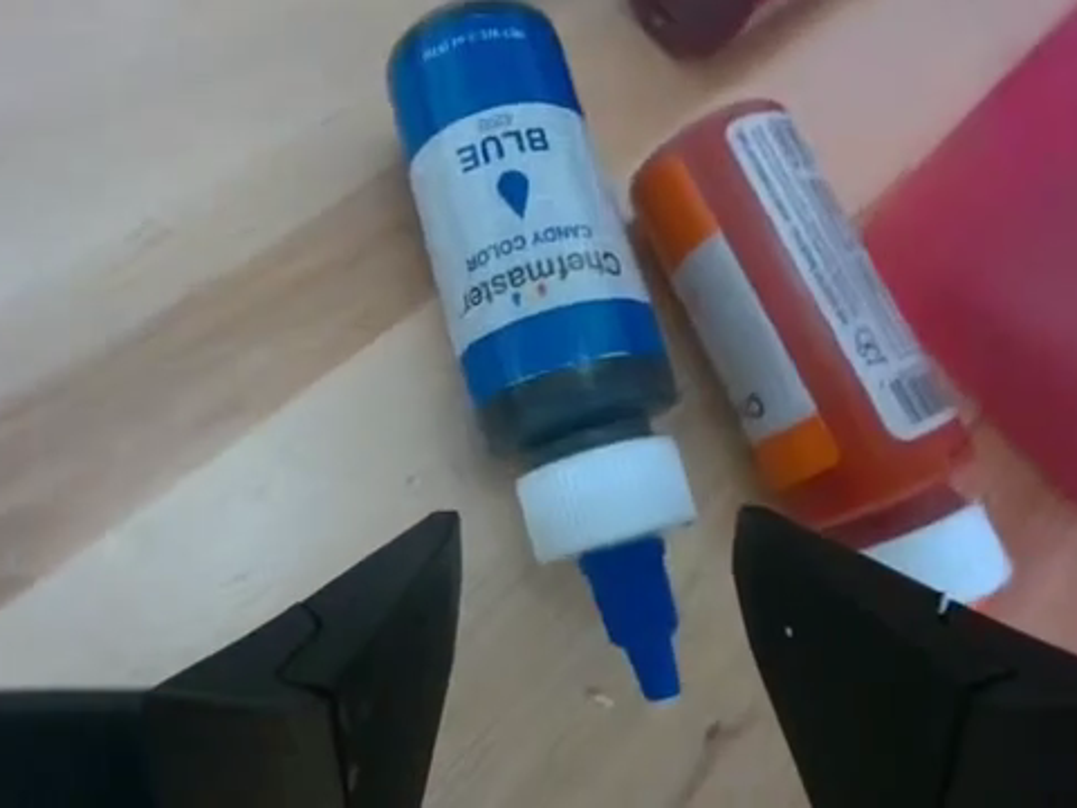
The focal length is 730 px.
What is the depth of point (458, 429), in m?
0.14
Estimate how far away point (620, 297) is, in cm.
11.7
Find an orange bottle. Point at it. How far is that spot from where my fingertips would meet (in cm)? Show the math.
Where the fingertips would meet: at (608, 538), depth: about 11.0 cm
Orange bottle: at (806, 337), depth: about 12.6 cm
Ahead = object depth - fingertip depth = 12.6 - 11.0 = 1.6 cm
Right of the fingertips: about 3.6 cm
Down from the fingertips: about -3.2 cm
Straight-line distance = sqrt(ahead^2 + right^2 + down^2) = sqrt(1.6^2 + 3.6^2 + (-3.2)^2) = 5.1 cm
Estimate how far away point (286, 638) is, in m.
0.07
